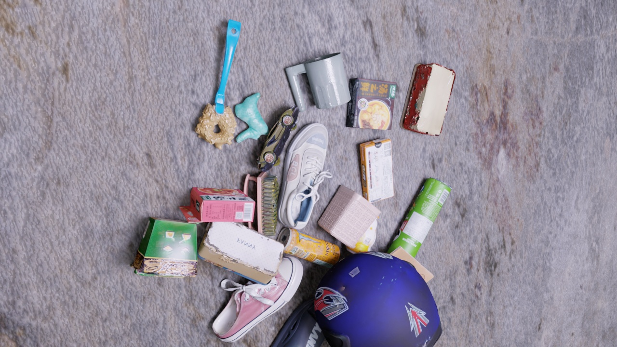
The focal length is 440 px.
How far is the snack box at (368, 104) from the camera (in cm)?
104.0
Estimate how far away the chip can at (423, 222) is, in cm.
114.4
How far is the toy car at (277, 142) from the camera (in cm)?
94.1
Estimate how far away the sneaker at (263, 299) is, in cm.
96.3
